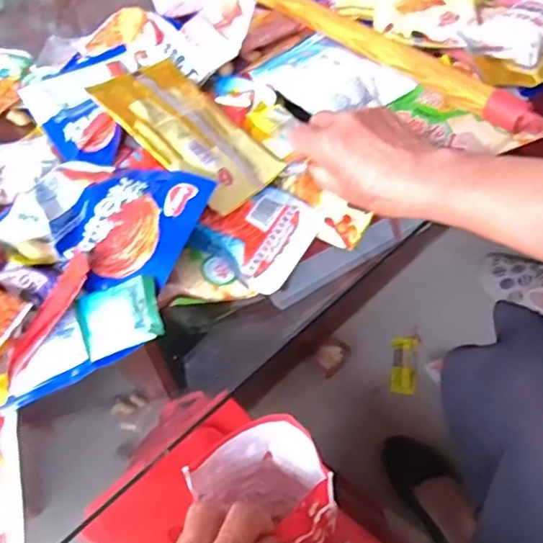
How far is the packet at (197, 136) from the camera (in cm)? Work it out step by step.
Endpoints: (123, 74), (254, 194)
Real size: about 15.3 cm
Size in the image = sqrt((254 - 123)^2 + (194 - 74)^2) = 178 px
Focal length: about 570 px
Distance from the camera = focal length * real size / size in the image = 570 * 15.3 / 178 = 49.0 cm
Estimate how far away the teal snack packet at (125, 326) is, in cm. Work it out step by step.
Endpoints: (83, 335), (158, 307)
Real size: about 5.6 cm
Size in the image = sqrt((158 - 83)^2 + (335 - 307)^2) = 80 px
Distance from the camera = focal length * real size / size in the image = 570 * 5.6 / 80 = 39.9 cm
